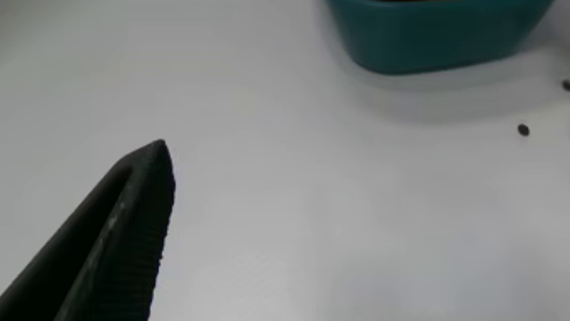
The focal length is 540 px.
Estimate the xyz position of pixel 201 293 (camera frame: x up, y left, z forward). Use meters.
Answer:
(-0.074, 0.046, 0.304)

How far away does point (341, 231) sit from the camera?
0.325m

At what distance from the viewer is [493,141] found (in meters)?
0.369

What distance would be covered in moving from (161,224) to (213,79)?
0.348 meters

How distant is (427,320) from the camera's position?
0.277m

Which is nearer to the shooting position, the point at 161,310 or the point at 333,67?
the point at 161,310

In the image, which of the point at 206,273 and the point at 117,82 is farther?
the point at 117,82

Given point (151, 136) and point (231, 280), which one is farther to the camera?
point (151, 136)

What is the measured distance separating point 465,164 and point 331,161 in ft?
0.296

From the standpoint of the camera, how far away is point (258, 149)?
38.2 cm

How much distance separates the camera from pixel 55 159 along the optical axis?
1.294ft

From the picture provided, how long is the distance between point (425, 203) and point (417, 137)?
6.1 centimetres

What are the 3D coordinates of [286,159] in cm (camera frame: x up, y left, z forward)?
(0.0, -0.2, 37.3)

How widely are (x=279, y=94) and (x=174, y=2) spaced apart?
19.0 centimetres

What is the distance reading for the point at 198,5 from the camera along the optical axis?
1.762 ft

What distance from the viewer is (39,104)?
0.445m

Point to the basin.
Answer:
(425, 2)

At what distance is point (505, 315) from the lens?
0.901 feet
